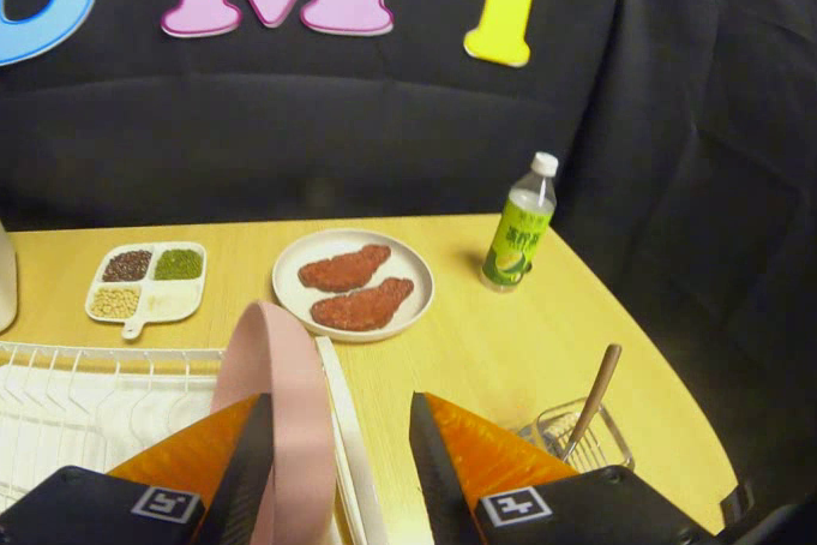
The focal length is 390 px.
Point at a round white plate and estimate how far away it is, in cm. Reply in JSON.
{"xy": [306, 301], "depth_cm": 44.3}
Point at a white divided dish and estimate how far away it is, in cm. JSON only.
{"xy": [148, 282], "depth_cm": 43.5}
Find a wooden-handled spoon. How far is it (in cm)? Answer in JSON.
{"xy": [594, 393], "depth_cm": 24.6}
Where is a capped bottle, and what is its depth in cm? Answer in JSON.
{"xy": [520, 223], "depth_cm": 43.6}
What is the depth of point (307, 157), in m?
0.641
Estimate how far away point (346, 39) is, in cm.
53.4
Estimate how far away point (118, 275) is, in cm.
44.2
